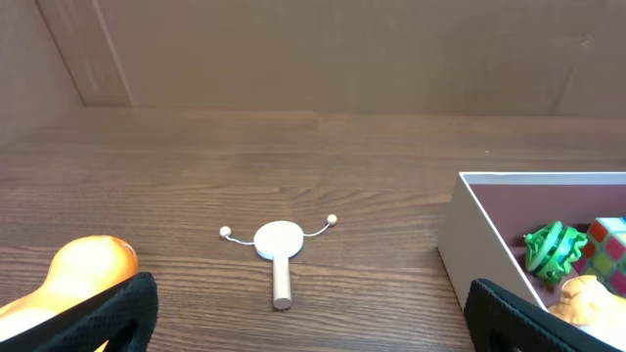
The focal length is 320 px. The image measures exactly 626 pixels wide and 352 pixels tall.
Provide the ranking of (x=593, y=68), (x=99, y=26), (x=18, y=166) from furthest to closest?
(x=99, y=26) → (x=593, y=68) → (x=18, y=166)

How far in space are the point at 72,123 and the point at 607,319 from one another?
76.8 centimetres

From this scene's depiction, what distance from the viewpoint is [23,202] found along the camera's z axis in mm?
392

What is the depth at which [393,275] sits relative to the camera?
294 millimetres

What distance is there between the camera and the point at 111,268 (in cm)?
23.8

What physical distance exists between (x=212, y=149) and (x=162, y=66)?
0.749ft

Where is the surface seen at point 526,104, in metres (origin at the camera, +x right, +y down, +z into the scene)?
(0.384, -0.132, 0.568)

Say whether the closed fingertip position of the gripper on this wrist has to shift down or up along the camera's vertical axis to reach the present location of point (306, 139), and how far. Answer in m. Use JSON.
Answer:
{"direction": "up", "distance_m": 0.095}

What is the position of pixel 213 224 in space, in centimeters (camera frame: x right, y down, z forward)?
(-11.2, 5.3, 35.4)

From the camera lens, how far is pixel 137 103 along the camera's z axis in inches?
25.13

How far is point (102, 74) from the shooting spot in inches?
24.06

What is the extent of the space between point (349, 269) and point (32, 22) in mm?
682

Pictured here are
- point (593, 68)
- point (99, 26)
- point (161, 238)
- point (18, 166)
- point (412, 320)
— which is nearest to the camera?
point (412, 320)

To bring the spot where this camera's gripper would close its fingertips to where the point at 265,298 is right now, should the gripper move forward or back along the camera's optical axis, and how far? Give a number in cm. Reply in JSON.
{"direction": "forward", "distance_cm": 18.0}

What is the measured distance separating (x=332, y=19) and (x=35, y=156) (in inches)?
20.26

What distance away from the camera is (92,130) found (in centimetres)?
55.8

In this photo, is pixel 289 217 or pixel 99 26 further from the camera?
pixel 99 26

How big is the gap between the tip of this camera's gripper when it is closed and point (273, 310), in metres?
0.191

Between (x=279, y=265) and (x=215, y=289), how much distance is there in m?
0.060

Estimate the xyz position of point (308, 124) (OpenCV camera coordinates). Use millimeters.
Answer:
(-10, -93, 562)

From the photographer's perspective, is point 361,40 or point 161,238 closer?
point 161,238

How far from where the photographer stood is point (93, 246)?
23.9 centimetres

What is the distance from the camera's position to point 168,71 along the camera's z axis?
1.954 feet

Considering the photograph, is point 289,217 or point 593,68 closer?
point 289,217

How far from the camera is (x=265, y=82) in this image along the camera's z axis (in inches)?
23.24

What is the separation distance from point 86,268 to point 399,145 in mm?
418

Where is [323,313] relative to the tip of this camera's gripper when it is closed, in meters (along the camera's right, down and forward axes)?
(0.009, 0.079, 0.168)
